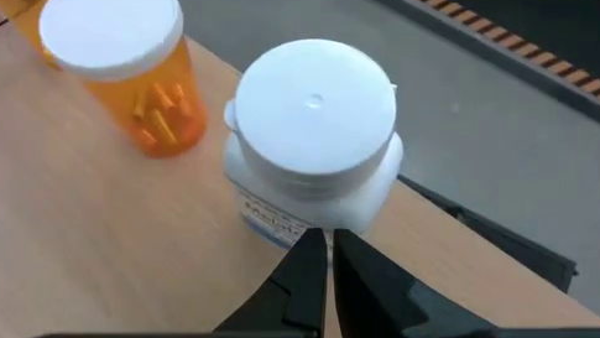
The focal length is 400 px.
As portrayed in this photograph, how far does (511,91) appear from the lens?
1435 mm

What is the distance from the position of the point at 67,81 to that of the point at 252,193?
0.468 feet

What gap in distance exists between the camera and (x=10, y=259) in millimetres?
163

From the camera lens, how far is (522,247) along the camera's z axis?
0.680 meters

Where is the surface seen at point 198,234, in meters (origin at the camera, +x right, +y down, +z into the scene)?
(-0.043, 0.028, 0.168)

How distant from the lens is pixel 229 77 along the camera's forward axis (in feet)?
0.673

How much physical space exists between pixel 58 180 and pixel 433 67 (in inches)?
58.13

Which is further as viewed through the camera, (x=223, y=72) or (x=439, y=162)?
(x=439, y=162)

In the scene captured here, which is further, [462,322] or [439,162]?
[439,162]

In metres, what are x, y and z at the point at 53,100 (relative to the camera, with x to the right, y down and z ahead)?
(-0.120, -0.033, 0.197)

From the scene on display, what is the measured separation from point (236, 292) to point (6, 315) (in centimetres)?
9.0

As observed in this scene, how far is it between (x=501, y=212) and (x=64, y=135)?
1.285 meters

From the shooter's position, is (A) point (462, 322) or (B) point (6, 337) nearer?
(A) point (462, 322)

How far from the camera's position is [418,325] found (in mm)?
60

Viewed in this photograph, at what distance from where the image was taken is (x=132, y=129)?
0.548 ft

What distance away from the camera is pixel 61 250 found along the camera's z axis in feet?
0.541

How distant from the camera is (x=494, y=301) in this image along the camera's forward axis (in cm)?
15.7

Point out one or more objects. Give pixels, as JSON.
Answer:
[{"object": "label", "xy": [275, 221]}]
